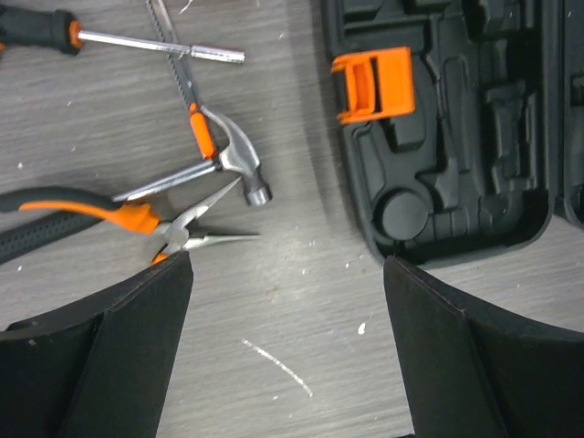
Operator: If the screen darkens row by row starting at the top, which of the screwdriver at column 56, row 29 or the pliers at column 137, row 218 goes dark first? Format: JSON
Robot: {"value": "the screwdriver"}
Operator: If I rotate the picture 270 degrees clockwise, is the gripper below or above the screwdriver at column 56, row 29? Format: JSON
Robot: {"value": "above"}
